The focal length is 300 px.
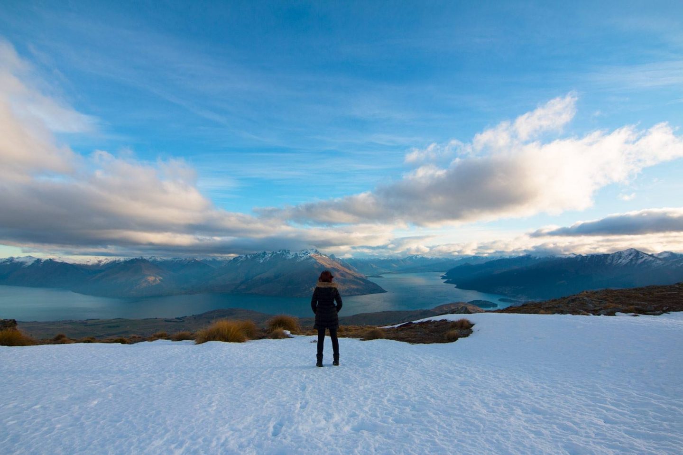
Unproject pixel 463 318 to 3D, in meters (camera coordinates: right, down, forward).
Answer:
(5.59, 4.16, 13.87)

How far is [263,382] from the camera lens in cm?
553

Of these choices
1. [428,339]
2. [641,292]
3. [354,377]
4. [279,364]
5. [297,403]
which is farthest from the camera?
[641,292]

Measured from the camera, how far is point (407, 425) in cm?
360

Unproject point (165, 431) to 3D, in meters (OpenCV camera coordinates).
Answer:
(-2.05, 2.37, 3.52)

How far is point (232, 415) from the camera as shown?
157 inches

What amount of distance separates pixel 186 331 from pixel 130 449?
486 inches

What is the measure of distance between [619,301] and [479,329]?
1043cm

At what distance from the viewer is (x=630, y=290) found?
19578 millimetres

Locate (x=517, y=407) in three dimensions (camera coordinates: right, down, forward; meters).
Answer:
(2.33, 2.38, 4.01)

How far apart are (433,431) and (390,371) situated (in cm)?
285

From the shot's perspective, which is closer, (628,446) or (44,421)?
(628,446)

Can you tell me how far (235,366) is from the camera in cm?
686

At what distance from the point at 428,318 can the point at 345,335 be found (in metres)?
6.33

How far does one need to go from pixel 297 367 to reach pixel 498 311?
16550 millimetres

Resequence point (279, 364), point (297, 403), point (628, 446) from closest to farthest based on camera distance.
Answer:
point (628, 446) → point (297, 403) → point (279, 364)

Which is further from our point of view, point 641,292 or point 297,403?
point 641,292

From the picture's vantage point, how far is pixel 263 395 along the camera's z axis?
477cm

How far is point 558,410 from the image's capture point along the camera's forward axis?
3.88 meters

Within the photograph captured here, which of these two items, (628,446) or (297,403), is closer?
(628,446)

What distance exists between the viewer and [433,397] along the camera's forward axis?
4.53 metres

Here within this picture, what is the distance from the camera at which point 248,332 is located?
43.1 feet

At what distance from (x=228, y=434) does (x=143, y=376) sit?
361 cm
